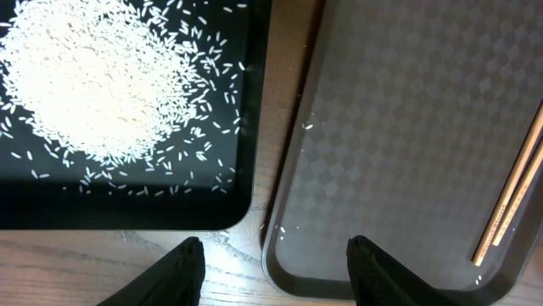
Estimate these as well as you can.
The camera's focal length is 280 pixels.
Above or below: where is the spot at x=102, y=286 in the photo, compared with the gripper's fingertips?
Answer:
The spot at x=102, y=286 appears below the gripper's fingertips in the photo.
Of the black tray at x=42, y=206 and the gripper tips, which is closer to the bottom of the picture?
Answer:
The gripper tips are nearer the bottom of the picture than the black tray at x=42, y=206.
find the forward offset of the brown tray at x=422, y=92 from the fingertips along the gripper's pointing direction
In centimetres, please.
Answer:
Looks like 17.5 centimetres.
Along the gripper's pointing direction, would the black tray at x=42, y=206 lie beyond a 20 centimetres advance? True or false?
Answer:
false
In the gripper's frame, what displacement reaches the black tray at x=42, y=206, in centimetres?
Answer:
Shift 16.9 centimetres left, 5.1 centimetres down and 9.2 centimetres forward.
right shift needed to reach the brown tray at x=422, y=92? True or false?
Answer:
true
